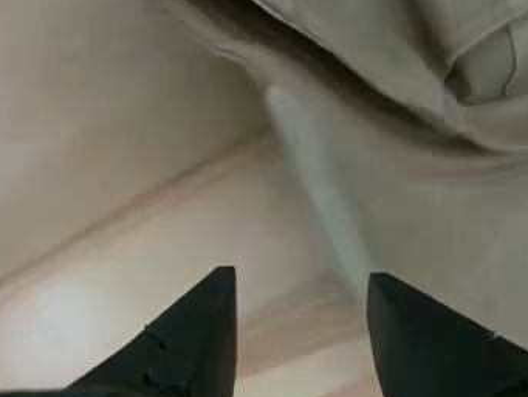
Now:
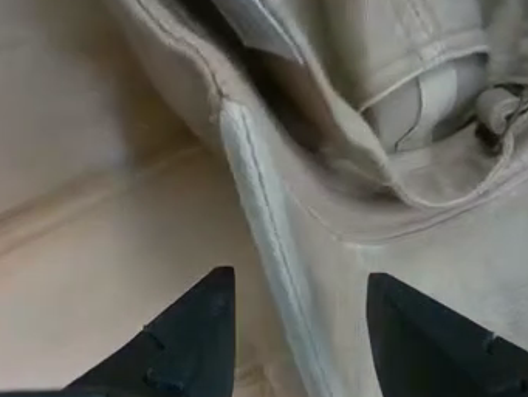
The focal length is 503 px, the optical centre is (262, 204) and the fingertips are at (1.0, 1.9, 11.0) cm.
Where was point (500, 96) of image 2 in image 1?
out of view
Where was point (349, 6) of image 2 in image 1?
out of view
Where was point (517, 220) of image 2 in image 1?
out of view
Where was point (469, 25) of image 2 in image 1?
out of view
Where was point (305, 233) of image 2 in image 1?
[368, 190]
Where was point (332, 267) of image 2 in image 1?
[406, 215]
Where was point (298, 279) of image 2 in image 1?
[349, 240]
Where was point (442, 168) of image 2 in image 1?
out of view
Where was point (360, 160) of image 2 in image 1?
[424, 116]
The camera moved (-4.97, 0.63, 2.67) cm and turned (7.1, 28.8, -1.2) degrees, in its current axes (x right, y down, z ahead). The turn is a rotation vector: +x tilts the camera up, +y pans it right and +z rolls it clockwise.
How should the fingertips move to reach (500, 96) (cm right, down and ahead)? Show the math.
Same point in image 1: out of view, so can't triangulate
Depth ≈ 14.6 cm
Right of the camera = (x − centre x) × depth ÷ focal length = (500 − 262) × 14.6 ÷ 503 = 6.9 cm
Down from the camera = (y − centre y) × depth ÷ focal length = (96 − 204) × 14.6 ÷ 503 = -3.1 cm
From the fingertips = (right, down, depth) − fingertips = (6.9, -3.1, 14.6) − (1.0, 1.9, 11.0) = (5.9, -5.0, 3.6) cm
Would the fingertips close on that exact spot? no
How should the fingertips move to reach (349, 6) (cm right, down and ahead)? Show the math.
Same point in image 1: out of view, so can't triangulate
Depth ≈ 12.6 cm
Right of the camera = (x − centre x) × depth ÷ focal length = (349 − 262) × 12.6 ÷ 503 = 2.2 cm
Down from the camera = (y − centre y) × depth ÷ focal length = (6 − 204) × 12.6 ÷ 503 = -5.0 cm
From the fingertips = (right, down, depth) − fingertips = (2.2, -5.0, 12.6) − (1.0, 1.9, 11.0) = (1.2, -6.9, 1.6) cm
Would the fingertips close on that exact spot? no
